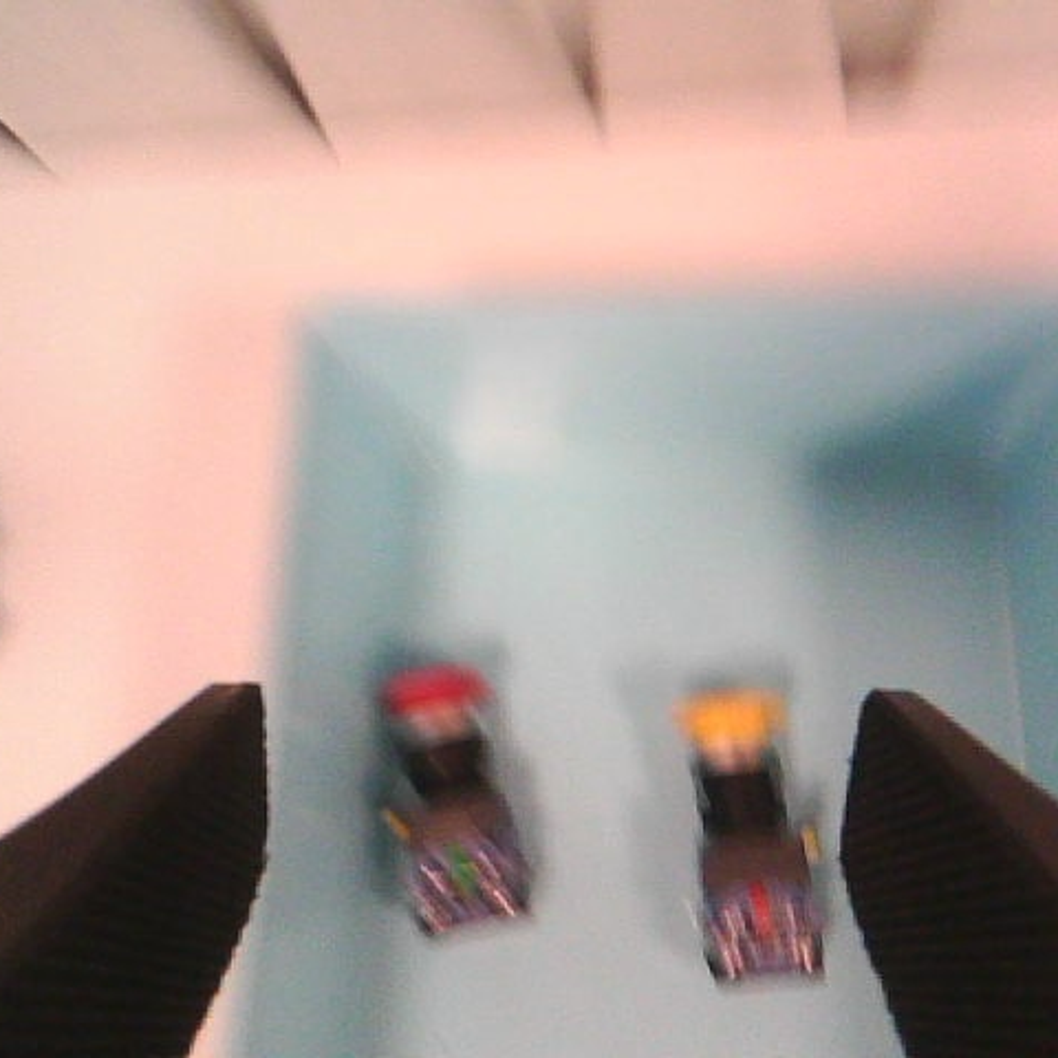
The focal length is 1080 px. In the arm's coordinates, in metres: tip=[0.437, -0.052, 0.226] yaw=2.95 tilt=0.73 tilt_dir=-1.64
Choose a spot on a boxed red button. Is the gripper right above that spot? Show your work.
Boxed red button: at (446, 805)
Spot straight below the gripper: (665, 875)
Gap right in the picture ≈ -0.066 m
Gap up in the picture ≈ 0.022 m
Picture right, in the arm's axes = (cos(yaw), sin(yaw)) = (cos(2.95), sin(2.95)) = (-0.982, 0.190)
Picture up, in the arm's axes = (-sin(yaw), cos(yaw)) = (-0.190, -0.982)
Move = gap right × picture right + gap up × picture up = -0.066 × (-0.982, 0.190) + 0.022 × (-0.190, -0.982) = (0.061, -0.034) m
Goal = tip + move = (0.437, -0.052) + (0.061, -0.034) = (0.498, -0.086) m
Distance to move = √(0.061² + (-0.034)²) = 0.070 m
Lined up (within 0.02 m)? 0.070 ≥ 0.02, so no
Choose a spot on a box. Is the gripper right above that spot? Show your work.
Box: at (525, 441)
Spot straight below the gripper: (665, 875)
Gap right in the picture ≈ -0.043 m
Gap up in the picture ≈ 0.154 m
Picture right, in the arm's axes = (cos(yaw), sin(yaw)) = (cos(2.95), sin(2.95)) = (-0.982, 0.190)
Picture up, in the arm's axes = (-sin(yaw), cos(yaw)) = (-0.190, -0.982)
Move = gap right × picture right + gap up × picture up = -0.043 × (-0.982, 0.190) + 0.154 × (-0.190, -0.982) = (0.013, -0.159) m
Goal = tip + move = (0.437, -0.052) + (0.013, -0.159) = (0.450, -0.211) m
Distance to move = √(0.013² + (-0.159)²) = 0.160 m
Lined up (within 0.02 m)? 0.160 ≥ 0.02, so no
